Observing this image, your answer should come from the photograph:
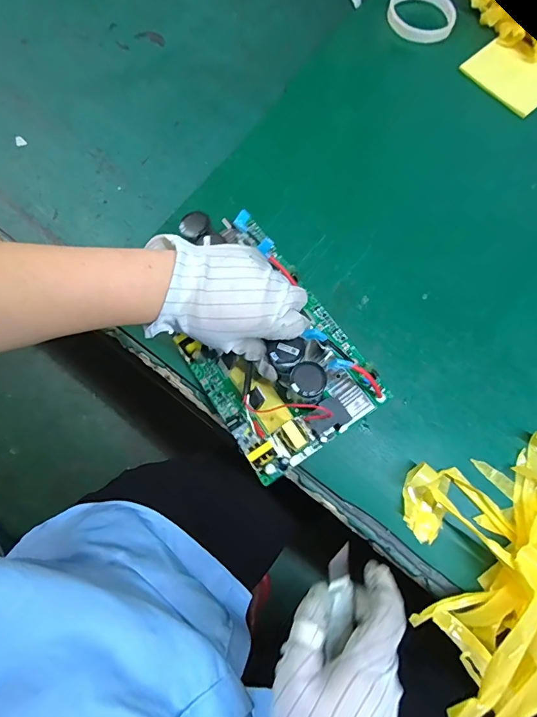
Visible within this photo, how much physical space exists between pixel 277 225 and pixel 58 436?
3.070ft

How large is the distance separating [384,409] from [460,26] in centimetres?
53.2

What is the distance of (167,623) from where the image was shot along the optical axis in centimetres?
29.9

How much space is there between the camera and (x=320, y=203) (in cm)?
47.1

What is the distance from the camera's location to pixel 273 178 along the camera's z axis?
478mm

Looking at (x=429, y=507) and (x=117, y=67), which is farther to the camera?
(x=117, y=67)

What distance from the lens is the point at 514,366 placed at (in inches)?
16.63

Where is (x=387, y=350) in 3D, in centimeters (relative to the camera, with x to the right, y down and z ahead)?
(12.0, -0.9, 42.4)

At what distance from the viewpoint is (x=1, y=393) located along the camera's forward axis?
1123 millimetres

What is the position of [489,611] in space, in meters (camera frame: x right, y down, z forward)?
(0.179, 0.205, 0.348)

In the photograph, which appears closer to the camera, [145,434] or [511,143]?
[511,143]

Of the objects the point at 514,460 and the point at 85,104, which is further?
the point at 85,104

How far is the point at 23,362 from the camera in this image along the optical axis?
114.6 centimetres

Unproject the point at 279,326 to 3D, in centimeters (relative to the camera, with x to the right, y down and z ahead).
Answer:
(0.8, -2.4, 31.7)

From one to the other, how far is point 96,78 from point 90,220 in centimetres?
21.0

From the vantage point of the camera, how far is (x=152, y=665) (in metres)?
0.272

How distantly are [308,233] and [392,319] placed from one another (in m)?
0.132

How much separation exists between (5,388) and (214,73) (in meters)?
0.993

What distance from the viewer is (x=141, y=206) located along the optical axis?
46.3cm

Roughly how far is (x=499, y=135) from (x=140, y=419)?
0.977 m

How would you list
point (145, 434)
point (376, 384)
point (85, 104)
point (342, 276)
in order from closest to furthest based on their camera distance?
point (376, 384) → point (342, 276) → point (85, 104) → point (145, 434)

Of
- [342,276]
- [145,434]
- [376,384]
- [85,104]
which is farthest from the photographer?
[145,434]

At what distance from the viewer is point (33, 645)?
8.48 inches
